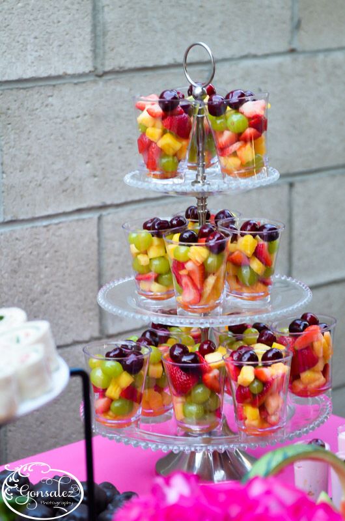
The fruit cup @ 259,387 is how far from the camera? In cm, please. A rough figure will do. 132 cm or so.
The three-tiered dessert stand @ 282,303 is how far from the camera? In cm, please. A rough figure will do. 139 cm or so.
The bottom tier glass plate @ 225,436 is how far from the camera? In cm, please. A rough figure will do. 135 cm or so.
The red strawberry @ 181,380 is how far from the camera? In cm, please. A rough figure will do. 134 cm or so.
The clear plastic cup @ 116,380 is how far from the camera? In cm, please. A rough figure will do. 135 cm or so.
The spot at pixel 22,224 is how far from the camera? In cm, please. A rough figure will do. 178 cm or so.
